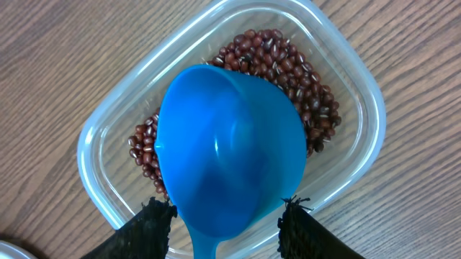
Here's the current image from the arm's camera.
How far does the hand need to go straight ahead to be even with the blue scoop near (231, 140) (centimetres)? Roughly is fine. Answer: 6
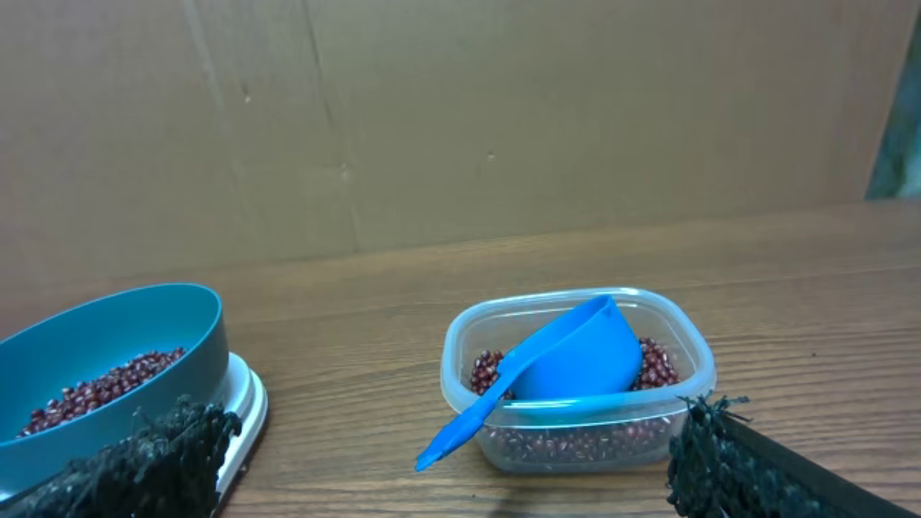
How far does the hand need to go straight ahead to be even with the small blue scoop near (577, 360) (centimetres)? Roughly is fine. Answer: 14
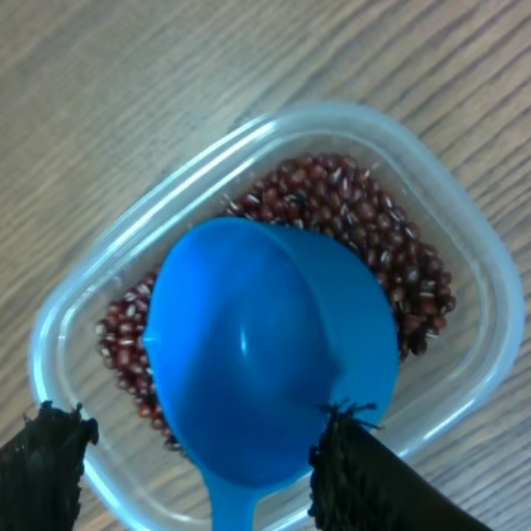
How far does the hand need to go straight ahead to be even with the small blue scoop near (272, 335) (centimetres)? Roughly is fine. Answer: 9
